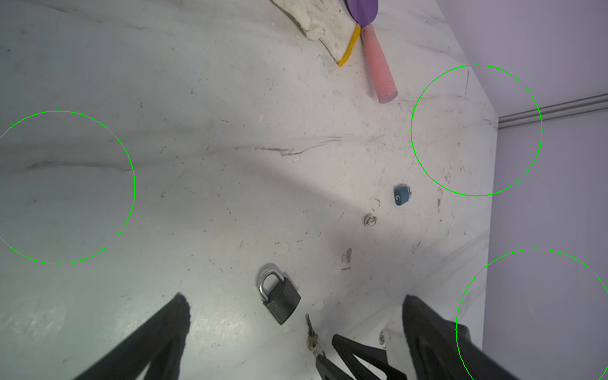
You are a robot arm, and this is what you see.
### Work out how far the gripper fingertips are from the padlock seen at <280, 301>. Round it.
Approx. 13 centimeters.

